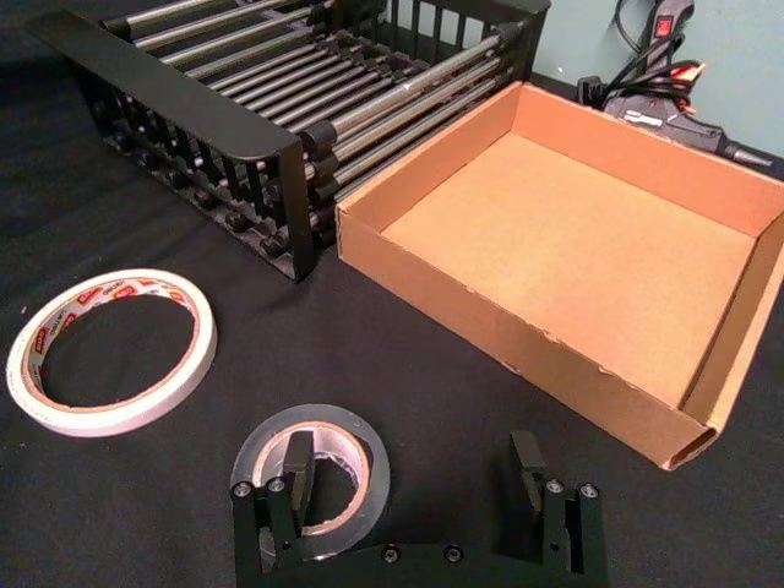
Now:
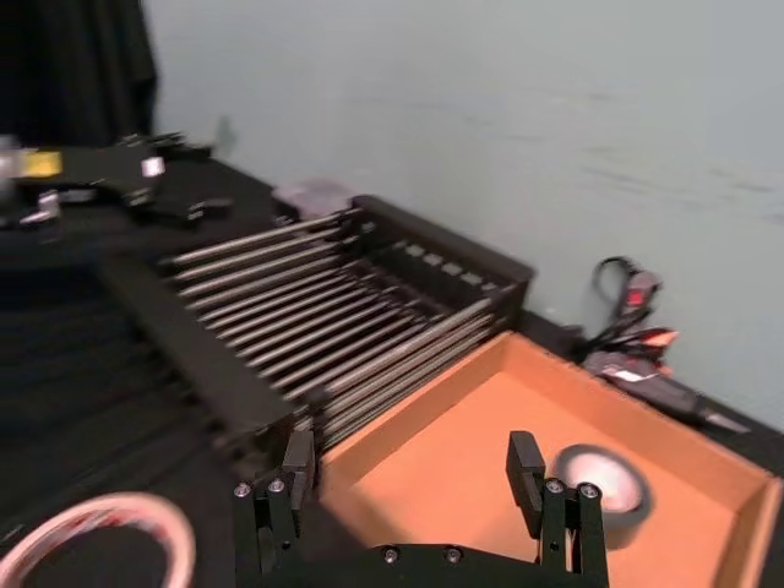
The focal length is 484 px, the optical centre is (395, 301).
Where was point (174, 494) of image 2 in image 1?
[183, 267]
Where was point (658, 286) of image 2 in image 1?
[690, 9]
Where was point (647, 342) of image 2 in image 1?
[675, 77]
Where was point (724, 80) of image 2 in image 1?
out of view
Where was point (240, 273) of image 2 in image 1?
[207, 44]
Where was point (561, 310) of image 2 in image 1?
[574, 66]
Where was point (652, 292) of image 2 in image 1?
[684, 17]
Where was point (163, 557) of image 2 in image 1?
[188, 319]
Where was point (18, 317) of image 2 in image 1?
out of view
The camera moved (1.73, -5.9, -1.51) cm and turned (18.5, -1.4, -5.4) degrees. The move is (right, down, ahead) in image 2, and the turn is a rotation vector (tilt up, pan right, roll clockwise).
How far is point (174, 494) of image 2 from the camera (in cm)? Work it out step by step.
Same point in image 1: (183, 267)
Lens distortion: small
Corrected for the turn = (183, 267) rotated by (-18.5, 1.4, 5.4) degrees = (189, 405)
Parallax in y = 405 - 494 = -89 px
Pixels from centre = 405 - 301 = 104 px
Depth = (focal length * move down - pixels from centre * move ahead) / parallax = (484 * (-5.9) - 104 * (-1.51)) / (-89) = (-2855.6 - (-157.04)) / (-89) = -2698.56 / (-89) = 30.3 cm
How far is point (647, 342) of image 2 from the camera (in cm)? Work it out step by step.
Same point in image 1: (675, 77)
Lens distortion: small
Corrected for the turn = (675, 77) rotated by (-18.5, 1.4, 5.4) degrees = (679, 270)
Parallax in y = 270 - 342 = -72 px
Pixels from centre = 270 - 301 = -31 px
Depth = (focal length * move down - pixels from centre * move ahead) / parallax = (484 * (-5.9) - (-31) * (-1.51)) / (-72) = (-2855.6 - 46.81) / (-72) = -2902.41 / (-72) = 40.3 cm
